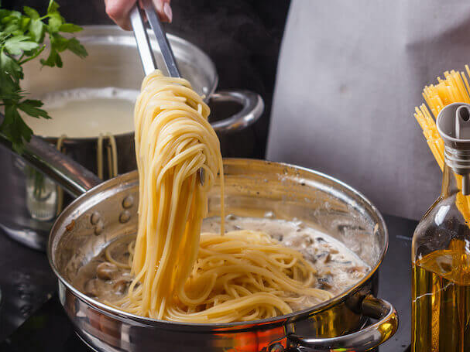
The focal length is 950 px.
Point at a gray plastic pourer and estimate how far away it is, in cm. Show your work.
Pixel: (464, 138)
Opposite edges: (461, 103), (468, 194)
Apparent size = √((468 − 461)² + (194 − 103)²) = 91 px
True size ≈ 5.3 cm
Depth = focal length × true size / apparent size = 950 × 5.3 / 91 = 55.3 cm
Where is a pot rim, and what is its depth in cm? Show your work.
Pixel: (230, 325)
Opposite edges: (53, 271), (385, 253)
Apparent size = √((385 − 53)² + (271 − 253)²) = 332 px
True size ≈ 21.6 cm
Depth = focal length × true size / apparent size = 950 × 21.6 / 332 = 61.8 cm
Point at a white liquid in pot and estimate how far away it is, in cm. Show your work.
Pixel: (86, 113)
Opposite edges: (25, 120), (135, 105)
Apparent size = √((135 − 25)² + (120 − 105)²) = 111 px
True size ≈ 11.7 cm
Depth = focal length × true size / apparent size = 950 × 11.7 / 111 = 100.1 cm
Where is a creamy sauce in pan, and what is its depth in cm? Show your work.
Pixel: (289, 234)
Opposite edges: (69, 268), (366, 264)
Apparent size = √((366 − 69)² + (268 − 264)²) = 297 px
True size ≈ 25.0 cm
Depth = focal length × true size / apparent size = 950 × 25.0 / 297 = 80.0 cm
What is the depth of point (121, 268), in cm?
79.4
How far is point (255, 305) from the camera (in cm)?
72.1
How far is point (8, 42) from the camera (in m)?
0.77
